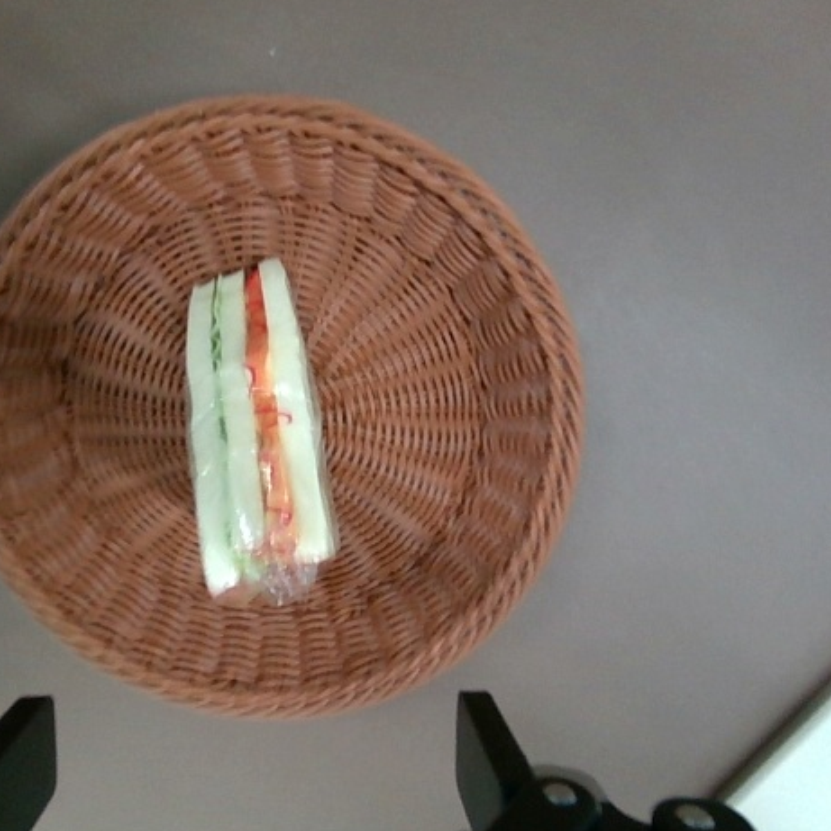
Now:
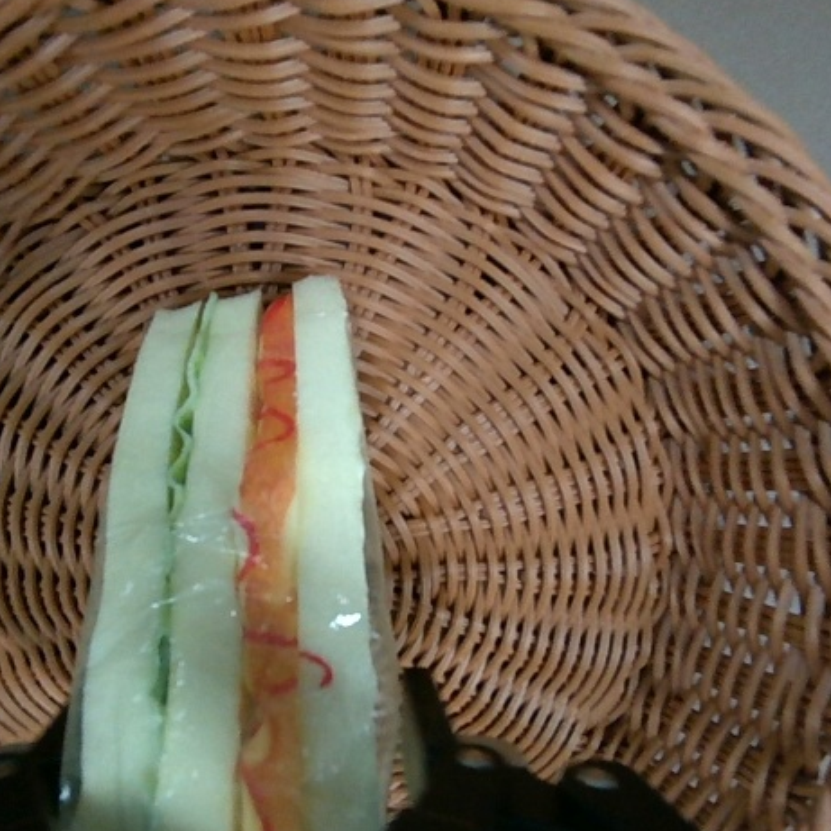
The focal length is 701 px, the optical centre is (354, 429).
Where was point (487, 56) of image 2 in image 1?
[331, 150]
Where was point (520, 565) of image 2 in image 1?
[396, 398]
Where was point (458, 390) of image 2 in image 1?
[350, 309]
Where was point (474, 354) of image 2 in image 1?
[356, 289]
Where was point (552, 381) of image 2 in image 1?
[399, 298]
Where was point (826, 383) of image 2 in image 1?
[510, 279]
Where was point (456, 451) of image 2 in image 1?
[354, 341]
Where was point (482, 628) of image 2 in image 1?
[382, 435]
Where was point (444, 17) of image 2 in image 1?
[307, 137]
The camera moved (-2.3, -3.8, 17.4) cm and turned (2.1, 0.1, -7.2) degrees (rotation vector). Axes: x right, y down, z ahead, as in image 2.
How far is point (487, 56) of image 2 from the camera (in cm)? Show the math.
Same point in image 1: (331, 150)
Lens distortion: small
Corrected for the turn = (331, 150) rotated by (-2.1, -0.1, 7.2) degrees = (363, 179)
Disparity in x = 363 - 487 = -124 px
Pixels from centre = 363 - 354 = 9 px
Depth = (focal length * move right - pixels from centre * move ahead) / disparity = (701 * (-2.3) - 9 * 17.4) / (-124) = (-1612.3 - 156.6) / (-124) = -1768.9 / (-124) = 14.3 cm
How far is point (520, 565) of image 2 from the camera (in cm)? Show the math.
Same point in image 1: (396, 398)
Lens distortion: small
Corrected for the turn = (396, 398) rotated by (-2.1, -0.1, 7.2) degrees = (397, 429)
Disparity in y = 429 - 565 = -136 px
Pixels from centre = 429 - 429 = 0 px
Depth = (focal length * move down - pixels from centre * move ahead) / disparity = (701 * (-3.8) - 0 * 17.4) / (-136) = (-2663.8 - 0) / (-136) = -2663.8 / (-136) = 19.6 cm
